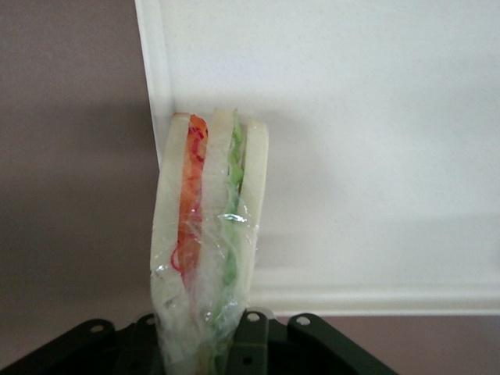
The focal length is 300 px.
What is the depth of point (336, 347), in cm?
9.8
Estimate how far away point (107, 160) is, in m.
0.209
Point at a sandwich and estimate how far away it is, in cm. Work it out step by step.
Position in the image: (209, 235)
Endpoints: (151, 235), (255, 249)
Size in pixels = sqrt((255 - 151)**2 + (249 - 235)**2) = 105 px
Real size ~ 4.2 cm
Distance from the camera = focal length * real size / size in pixels = 300 * 4.2 / 105 = 12.0 cm
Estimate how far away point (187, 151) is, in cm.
14.4
